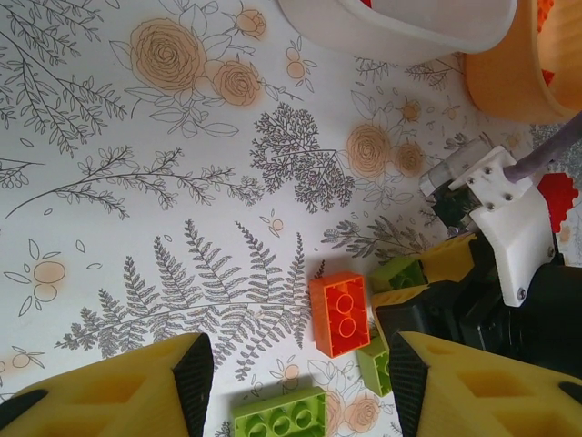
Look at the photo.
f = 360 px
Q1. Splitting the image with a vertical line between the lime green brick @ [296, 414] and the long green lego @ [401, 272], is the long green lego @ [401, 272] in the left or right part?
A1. Right.

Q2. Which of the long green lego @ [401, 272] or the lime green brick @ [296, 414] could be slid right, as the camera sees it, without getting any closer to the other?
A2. The long green lego.

